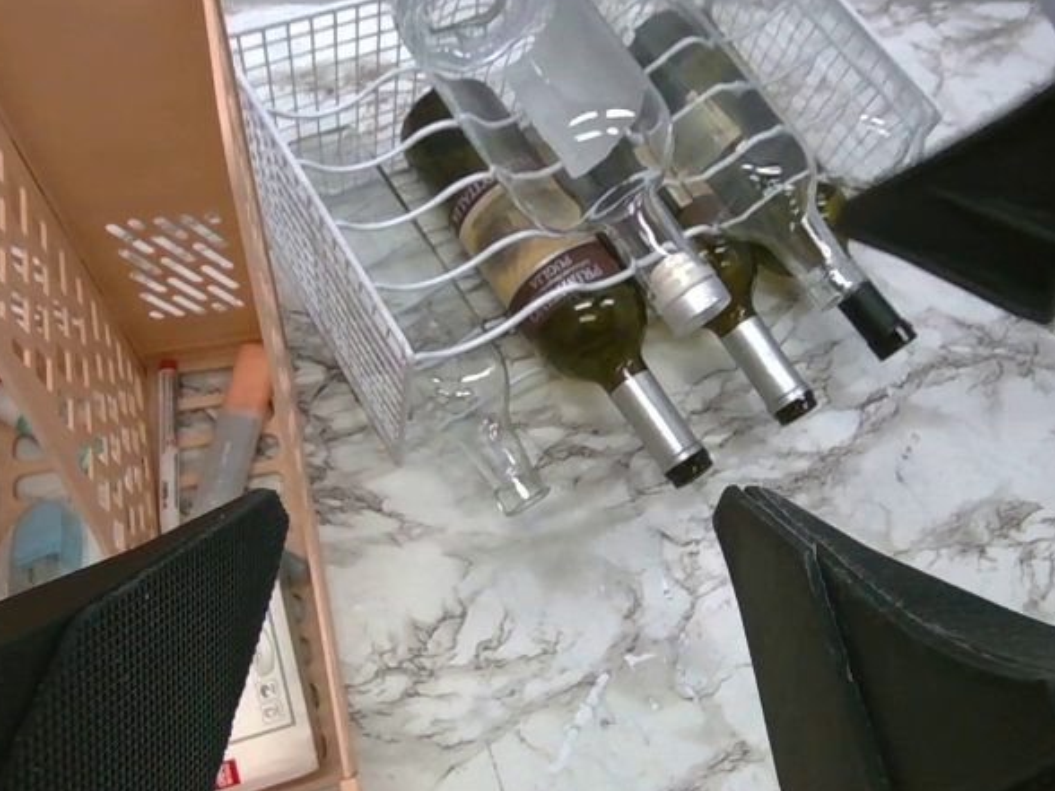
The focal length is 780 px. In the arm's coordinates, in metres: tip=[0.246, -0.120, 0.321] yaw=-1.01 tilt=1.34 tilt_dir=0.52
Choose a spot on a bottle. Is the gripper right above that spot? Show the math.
Bottle: at (727, 117)
Where the gripper would land: (416, 692)
Error right in the picture ~ 0.172 m
Error up in the picture ~ 0.343 m
Picture right, in the arm's axes = (cos(yaw), sin(yaw)) = (cos(-1.01), sin(-1.01)) = (0.532, -0.847)
Picture up, in the arm's axes = (-sin(yaw), cos(yaw)) = (0.847, 0.532)
Move = error right * picture right + error up * picture up = 0.172 * (0.532, -0.847) + 0.343 * (0.847, 0.532) = (0.382, 0.037) m
Goal = tip + move = (0.246, -0.120) + (0.382, 0.037) = (0.628, -0.083) m
Distance to move = sqrt(0.382**2 + 0.037**2) = 0.384 m
Lined up (within 0.02 m)? 0.384 >= 0.02, so no
